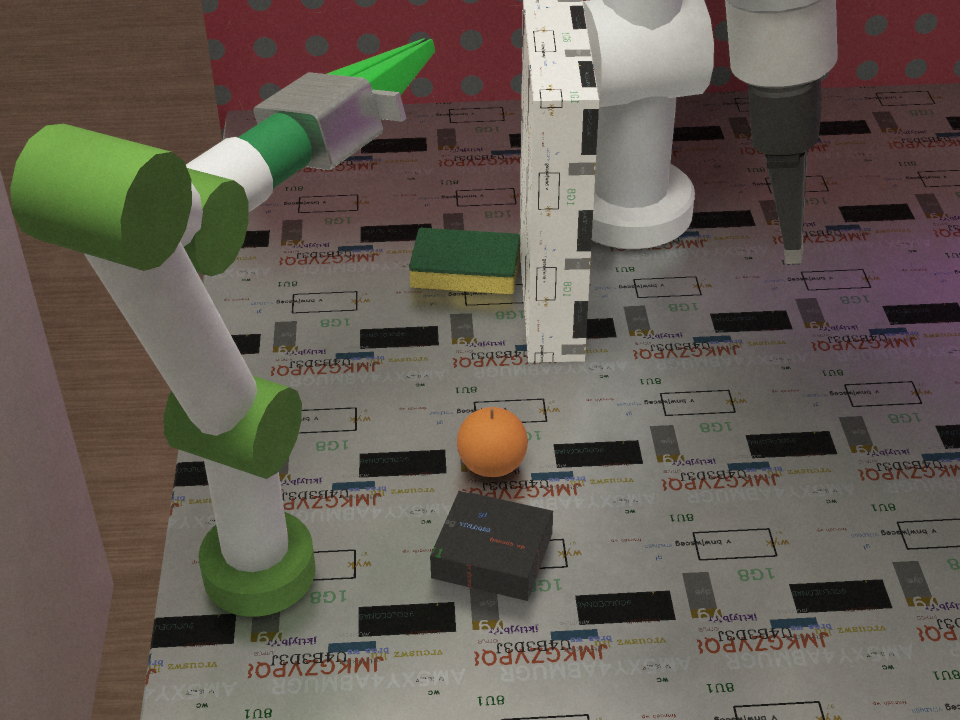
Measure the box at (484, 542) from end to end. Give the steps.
Real size ≈ 8.5 cm
Endpoints: (440, 532), (543, 556)
Size in pixels = √((543 − 440)² + (556 − 532)²) = 106 px
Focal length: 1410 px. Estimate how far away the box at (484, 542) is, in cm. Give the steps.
Distance from the camera = focal length × real size / size in pixels = 1410 × 8.5 / 106 = 113.1 cm
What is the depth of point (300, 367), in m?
1.324
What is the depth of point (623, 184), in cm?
143.9
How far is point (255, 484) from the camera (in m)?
1.032
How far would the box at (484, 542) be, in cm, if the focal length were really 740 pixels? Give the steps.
Distance from the camera = focal length × real size / size in pixels = 740 × 8.5 / 106 = 59.3 cm
